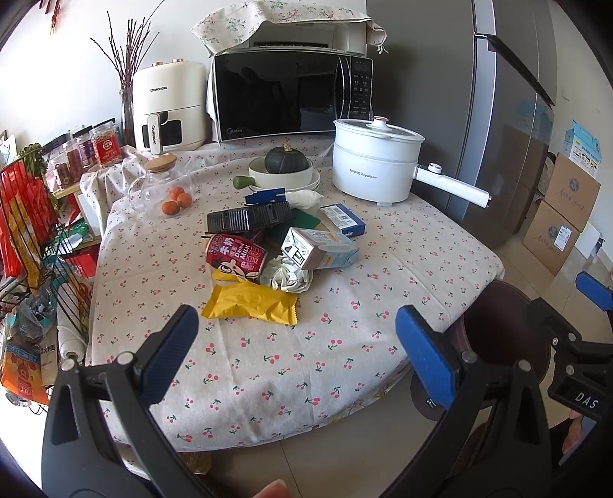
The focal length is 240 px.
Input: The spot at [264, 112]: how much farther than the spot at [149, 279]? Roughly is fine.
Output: 8 in
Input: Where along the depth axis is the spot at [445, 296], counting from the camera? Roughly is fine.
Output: 12 in
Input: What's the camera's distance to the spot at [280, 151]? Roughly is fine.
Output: 20 in
